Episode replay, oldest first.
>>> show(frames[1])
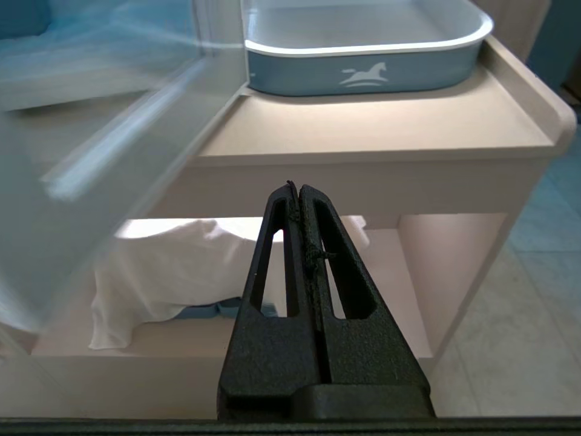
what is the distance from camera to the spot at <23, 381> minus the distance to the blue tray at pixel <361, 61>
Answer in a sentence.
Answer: Measured from the camera, the spot at <23, 381> sits behind the blue tray at pixel <361, 61> by 0.383 metres.
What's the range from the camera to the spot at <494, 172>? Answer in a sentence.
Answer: The depth of the spot at <494, 172> is 0.458 metres.
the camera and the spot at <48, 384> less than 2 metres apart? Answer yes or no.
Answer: yes
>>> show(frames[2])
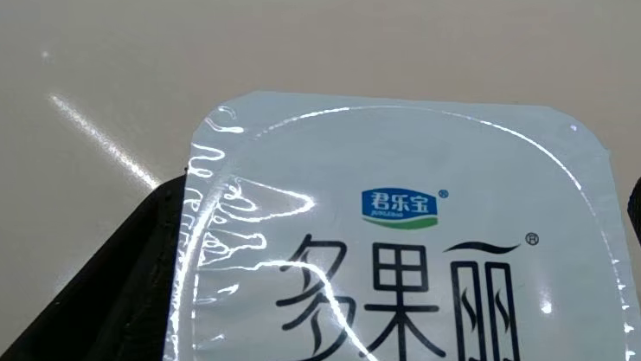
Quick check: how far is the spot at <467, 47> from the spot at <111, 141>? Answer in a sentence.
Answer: The direct distance between the spot at <467, 47> and the spot at <111, 141> works out to 0.114 metres.
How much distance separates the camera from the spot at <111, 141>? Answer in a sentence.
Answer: The camera is separated from the spot at <111, 141> by 0.168 metres.
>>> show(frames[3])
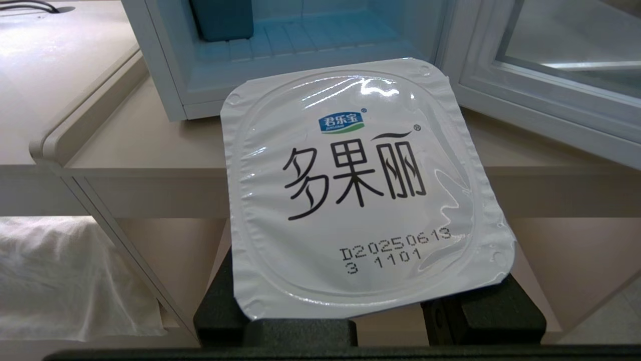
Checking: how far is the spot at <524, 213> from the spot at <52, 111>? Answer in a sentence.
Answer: distance from the spot at <524, 213> to the spot at <52, 111> is roughly 0.662 metres
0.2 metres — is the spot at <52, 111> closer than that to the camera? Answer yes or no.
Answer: no
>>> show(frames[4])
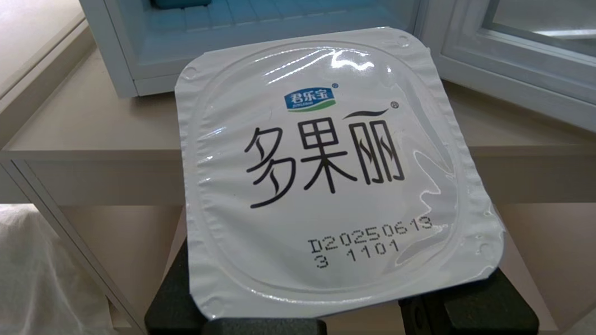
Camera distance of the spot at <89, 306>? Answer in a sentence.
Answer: Measured from the camera, the spot at <89, 306> is 0.716 metres away.
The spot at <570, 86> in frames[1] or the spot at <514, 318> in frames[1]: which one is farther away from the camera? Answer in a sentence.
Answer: Between the spot at <570, 86> in frames[1] and the spot at <514, 318> in frames[1], the one lying at greater depth is the spot at <570, 86> in frames[1].
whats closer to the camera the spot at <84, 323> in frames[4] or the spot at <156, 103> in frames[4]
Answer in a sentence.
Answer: Out of the spot at <84, 323> in frames[4] and the spot at <156, 103> in frames[4], closest to the camera is the spot at <156, 103> in frames[4].
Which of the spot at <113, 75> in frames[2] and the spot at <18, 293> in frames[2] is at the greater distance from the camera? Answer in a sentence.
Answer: Of the spot at <113, 75> in frames[2] and the spot at <18, 293> in frames[2], the one sitting further away is the spot at <113, 75> in frames[2].
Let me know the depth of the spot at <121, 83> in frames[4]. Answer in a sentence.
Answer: The z-distance from the camera to the spot at <121, 83> in frames[4] is 0.388 metres.
